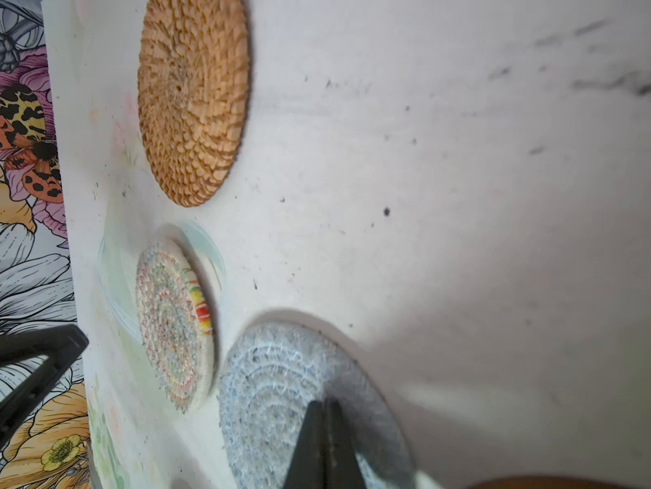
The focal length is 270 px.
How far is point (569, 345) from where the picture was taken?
58 mm

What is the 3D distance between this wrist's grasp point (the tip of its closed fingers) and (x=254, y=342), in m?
0.04

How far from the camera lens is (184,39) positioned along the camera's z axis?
0.13 m

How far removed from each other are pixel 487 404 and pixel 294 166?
0.298 feet

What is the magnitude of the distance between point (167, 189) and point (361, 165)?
0.13 meters

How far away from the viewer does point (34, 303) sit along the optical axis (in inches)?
17.47

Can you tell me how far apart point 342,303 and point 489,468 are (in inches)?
2.22

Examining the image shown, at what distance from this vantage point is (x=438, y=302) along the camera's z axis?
7.4 cm

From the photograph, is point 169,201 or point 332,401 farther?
point 169,201

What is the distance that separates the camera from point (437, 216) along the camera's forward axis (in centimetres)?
7.3

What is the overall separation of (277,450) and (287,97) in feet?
0.44

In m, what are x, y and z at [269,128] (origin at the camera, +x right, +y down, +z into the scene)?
(-0.022, -0.042, 0.110)

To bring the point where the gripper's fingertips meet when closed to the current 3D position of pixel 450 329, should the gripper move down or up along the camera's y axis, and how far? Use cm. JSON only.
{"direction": "up", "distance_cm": 3.4}

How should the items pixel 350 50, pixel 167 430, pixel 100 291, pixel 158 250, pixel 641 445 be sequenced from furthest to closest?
pixel 100 291 → pixel 167 430 → pixel 158 250 → pixel 350 50 → pixel 641 445

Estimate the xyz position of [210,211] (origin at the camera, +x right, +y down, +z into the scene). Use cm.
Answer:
(-6.1, -1.6, 14.5)

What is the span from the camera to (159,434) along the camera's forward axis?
23.3cm

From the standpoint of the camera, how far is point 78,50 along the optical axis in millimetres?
267

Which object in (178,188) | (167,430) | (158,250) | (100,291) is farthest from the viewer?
(100,291)

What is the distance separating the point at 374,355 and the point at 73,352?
0.554ft

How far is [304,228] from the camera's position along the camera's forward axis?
0.10m

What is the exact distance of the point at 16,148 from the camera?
0.40 metres

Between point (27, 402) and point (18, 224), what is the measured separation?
43.3 cm

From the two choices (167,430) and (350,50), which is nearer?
(350,50)

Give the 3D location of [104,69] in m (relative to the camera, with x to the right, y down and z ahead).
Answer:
(-0.179, -0.132, 0.227)

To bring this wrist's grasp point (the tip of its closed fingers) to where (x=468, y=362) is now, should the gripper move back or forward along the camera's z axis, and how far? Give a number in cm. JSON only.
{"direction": "back", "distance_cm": 2.1}

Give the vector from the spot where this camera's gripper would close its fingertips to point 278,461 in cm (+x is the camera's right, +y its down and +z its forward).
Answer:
(-1.8, 3.4, 2.4)

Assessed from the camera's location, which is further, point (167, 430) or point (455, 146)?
point (167, 430)
